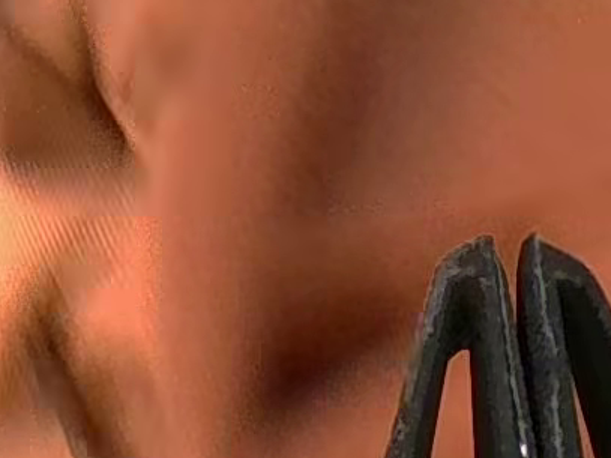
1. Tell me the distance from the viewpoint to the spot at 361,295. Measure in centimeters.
21.8 centimeters.
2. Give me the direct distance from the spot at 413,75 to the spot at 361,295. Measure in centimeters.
~5.2 centimeters
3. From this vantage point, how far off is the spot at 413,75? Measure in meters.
0.221 meters, roughly.
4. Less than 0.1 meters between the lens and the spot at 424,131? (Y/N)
N
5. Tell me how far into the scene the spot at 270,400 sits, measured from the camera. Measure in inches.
I'd say 8.8 inches.
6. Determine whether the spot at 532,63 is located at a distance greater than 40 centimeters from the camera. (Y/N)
N
